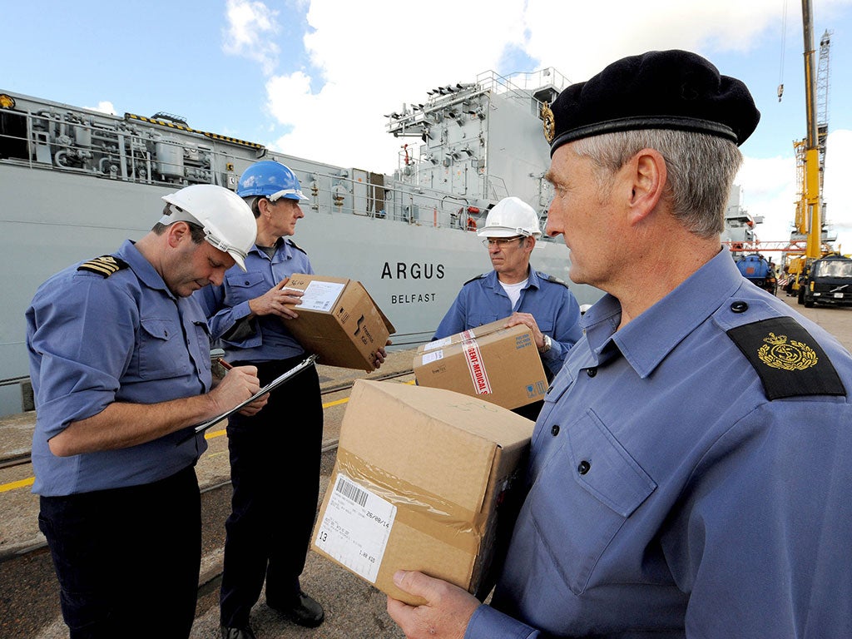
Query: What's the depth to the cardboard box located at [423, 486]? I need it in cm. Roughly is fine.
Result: Roughly 71 centimeters
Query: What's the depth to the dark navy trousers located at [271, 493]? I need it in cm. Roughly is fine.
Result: Roughly 147 centimeters
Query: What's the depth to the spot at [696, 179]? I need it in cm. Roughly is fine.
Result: Roughly 66 centimeters
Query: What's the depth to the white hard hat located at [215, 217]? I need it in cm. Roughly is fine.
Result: Roughly 112 centimeters
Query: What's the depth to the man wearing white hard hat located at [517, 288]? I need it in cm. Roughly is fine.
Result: Roughly 175 centimeters
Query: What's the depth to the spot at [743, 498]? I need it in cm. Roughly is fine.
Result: Roughly 53 centimeters
